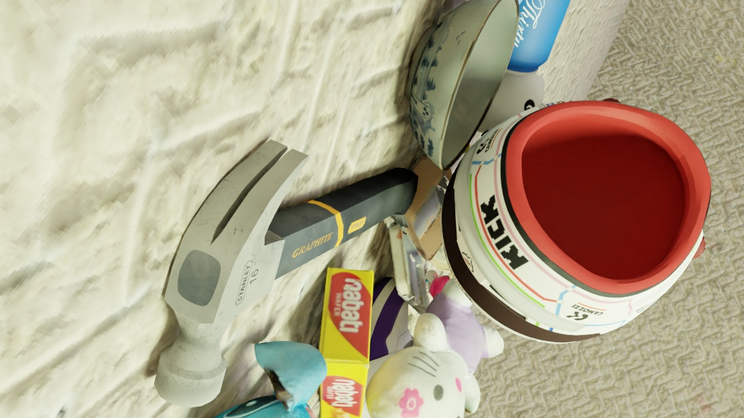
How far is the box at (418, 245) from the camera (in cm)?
71.0
